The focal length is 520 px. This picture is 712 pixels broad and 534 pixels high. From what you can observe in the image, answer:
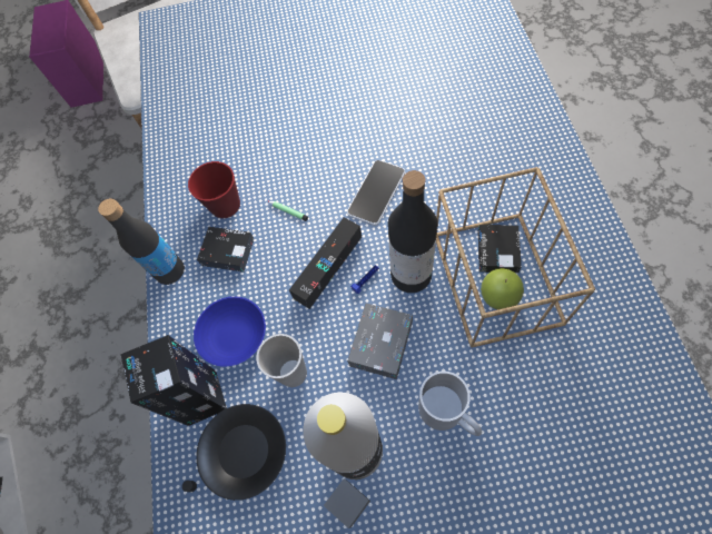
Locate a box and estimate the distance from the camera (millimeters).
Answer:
[326,263], 931 millimeters

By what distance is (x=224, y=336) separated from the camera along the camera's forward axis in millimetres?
931

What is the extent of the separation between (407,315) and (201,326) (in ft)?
1.204

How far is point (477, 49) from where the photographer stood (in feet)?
3.881

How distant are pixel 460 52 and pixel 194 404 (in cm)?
93.6

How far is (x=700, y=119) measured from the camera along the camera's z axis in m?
1.893

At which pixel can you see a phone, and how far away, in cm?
[376,193], 103.0 cm

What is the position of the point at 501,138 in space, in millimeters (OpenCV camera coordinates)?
(300, -265, 1071)

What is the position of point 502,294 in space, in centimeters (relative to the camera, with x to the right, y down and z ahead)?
(24.3, 4.5, 86.1)

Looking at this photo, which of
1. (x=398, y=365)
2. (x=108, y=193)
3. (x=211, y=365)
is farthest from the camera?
(x=108, y=193)

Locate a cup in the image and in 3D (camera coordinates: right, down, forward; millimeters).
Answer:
[282,359], at (-126, 158, 884)

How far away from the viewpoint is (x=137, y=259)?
0.895m

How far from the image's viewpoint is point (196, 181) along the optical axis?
1.003 meters

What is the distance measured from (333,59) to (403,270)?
0.614 metres

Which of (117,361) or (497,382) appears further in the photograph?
(117,361)

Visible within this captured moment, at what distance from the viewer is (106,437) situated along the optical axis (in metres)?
1.579

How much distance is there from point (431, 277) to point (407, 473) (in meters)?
0.332

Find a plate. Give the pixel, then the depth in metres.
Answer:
(240, 452), 0.843 metres

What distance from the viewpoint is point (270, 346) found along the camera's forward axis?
82.8 cm

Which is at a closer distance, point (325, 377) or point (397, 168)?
point (325, 377)

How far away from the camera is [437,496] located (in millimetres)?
794
